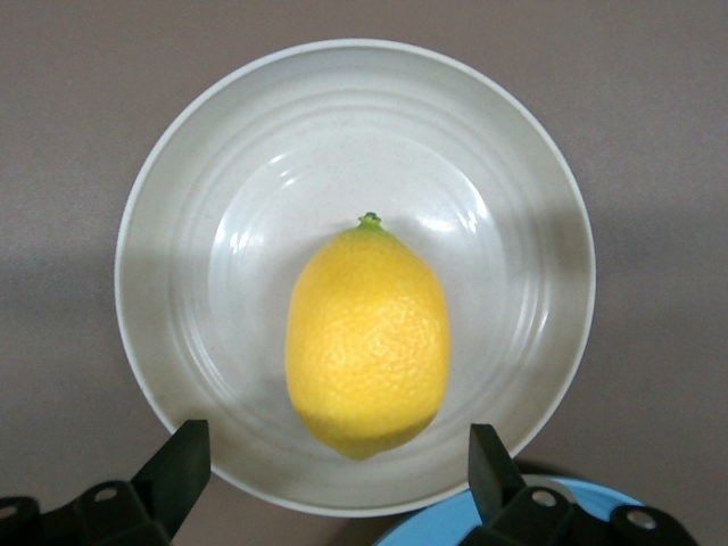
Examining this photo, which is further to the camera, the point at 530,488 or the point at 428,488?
the point at 428,488

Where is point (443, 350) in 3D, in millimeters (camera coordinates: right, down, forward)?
(26, 25, 153)

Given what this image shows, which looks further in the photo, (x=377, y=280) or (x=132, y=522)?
(x=377, y=280)

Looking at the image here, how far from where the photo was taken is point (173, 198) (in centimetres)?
18.2

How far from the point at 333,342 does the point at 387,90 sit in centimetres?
10.9

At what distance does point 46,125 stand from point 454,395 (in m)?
0.219

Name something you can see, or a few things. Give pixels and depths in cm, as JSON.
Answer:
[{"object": "lemon", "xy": [366, 340], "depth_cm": 14.3}]

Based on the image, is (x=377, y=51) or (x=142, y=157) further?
(x=142, y=157)

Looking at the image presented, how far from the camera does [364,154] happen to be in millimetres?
194

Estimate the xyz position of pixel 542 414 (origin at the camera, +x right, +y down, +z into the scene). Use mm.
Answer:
(77, 60, 193)

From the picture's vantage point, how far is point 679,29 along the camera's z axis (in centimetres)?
20.2

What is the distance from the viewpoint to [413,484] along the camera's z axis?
0.198 meters

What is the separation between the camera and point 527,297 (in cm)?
19.9

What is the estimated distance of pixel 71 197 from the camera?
0.195 meters

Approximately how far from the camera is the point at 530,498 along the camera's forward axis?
10.4 cm

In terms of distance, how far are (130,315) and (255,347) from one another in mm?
53

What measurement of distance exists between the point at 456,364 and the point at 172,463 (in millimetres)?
127

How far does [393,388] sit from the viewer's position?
0.476 ft
